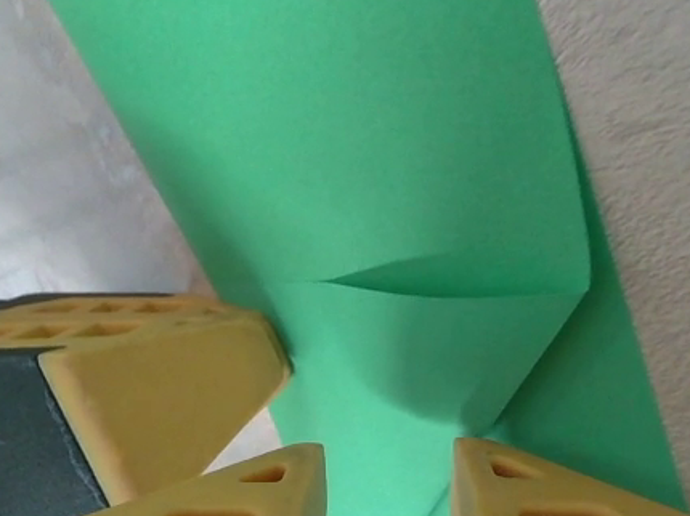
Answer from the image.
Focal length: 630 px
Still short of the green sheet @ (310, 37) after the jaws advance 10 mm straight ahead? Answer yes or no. yes
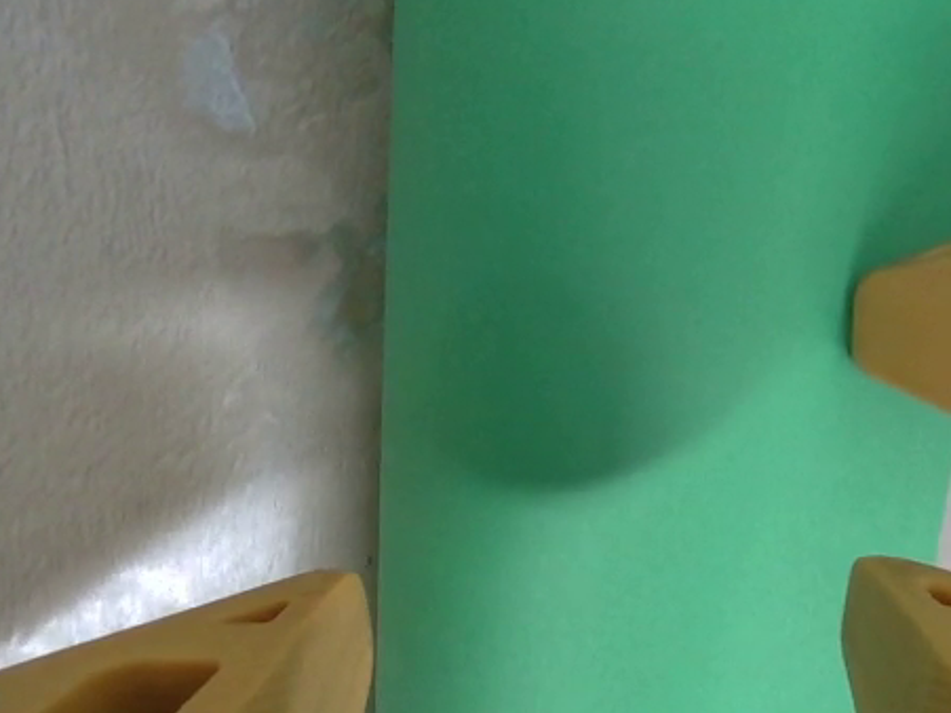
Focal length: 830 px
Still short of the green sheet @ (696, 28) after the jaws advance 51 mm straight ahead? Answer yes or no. no
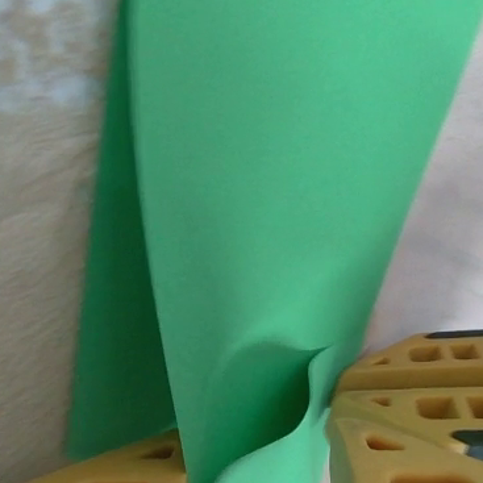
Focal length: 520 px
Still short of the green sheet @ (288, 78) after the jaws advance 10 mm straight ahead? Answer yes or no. yes
